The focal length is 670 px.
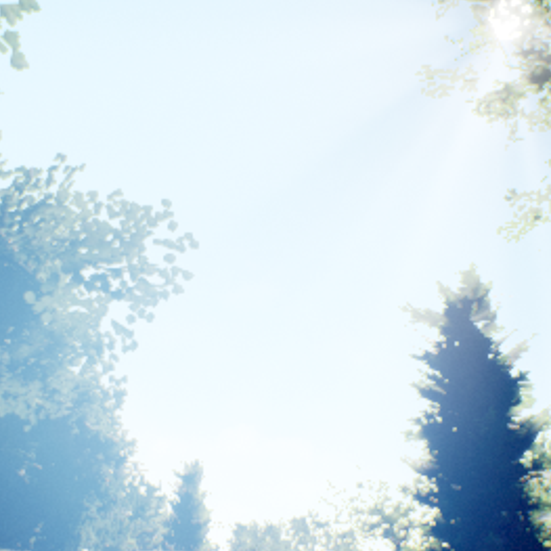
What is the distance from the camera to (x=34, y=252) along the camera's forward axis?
2035cm

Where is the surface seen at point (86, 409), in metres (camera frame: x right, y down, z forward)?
(-12.75, 9.13, 42.96)

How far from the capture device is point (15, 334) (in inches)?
756

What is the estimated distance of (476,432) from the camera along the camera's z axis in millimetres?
30004

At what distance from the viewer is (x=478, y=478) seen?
30.3 metres

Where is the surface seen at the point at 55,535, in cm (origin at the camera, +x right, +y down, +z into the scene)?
(-1624, 1921, 4605)

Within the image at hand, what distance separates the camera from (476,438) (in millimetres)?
30588

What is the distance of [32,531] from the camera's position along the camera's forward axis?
4407 centimetres

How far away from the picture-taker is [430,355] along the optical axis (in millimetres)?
34467

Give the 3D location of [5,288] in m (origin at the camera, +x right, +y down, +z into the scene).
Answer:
(-8.58, 0.48, 20.27)

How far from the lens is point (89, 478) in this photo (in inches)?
1651

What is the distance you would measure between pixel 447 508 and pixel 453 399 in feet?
18.3

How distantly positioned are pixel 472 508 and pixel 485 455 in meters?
2.34

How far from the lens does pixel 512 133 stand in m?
22.2
